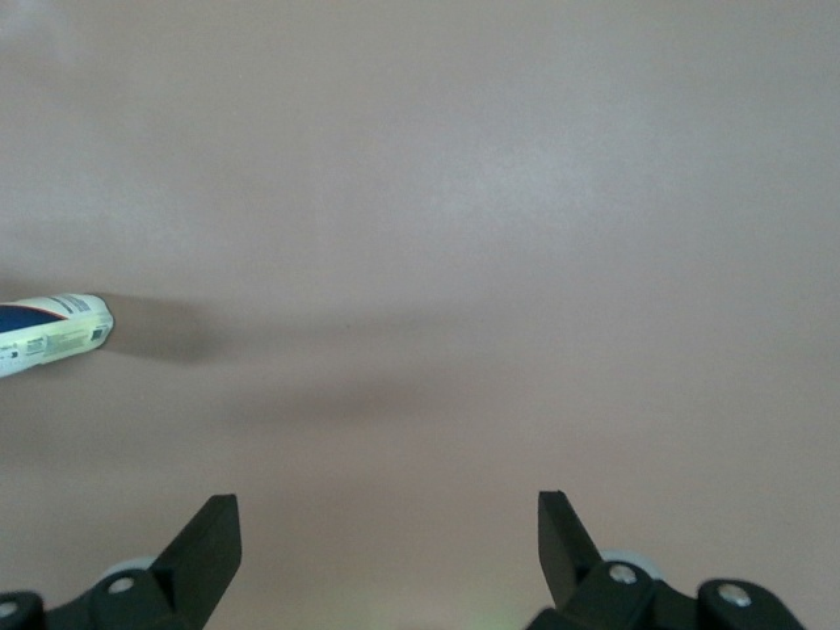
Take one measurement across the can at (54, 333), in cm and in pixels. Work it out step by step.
Physical size ≈ 7.0 cm
Endpoints: (47, 297), (59, 358)
Apparent size = √((59 − 47)² + (358 − 297)²) = 62 px
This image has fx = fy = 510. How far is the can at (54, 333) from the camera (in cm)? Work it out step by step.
Distance from the camera = focal length × physical size / apparent size = 510 × 7.0 / 62 = 57.6 cm
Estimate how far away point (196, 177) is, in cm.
61.4
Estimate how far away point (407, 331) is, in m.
0.633
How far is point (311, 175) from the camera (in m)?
0.609
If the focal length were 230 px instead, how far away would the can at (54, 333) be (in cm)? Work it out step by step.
Distance from the camera = focal length × physical size / apparent size = 230 × 7.0 / 62 = 26.0 cm
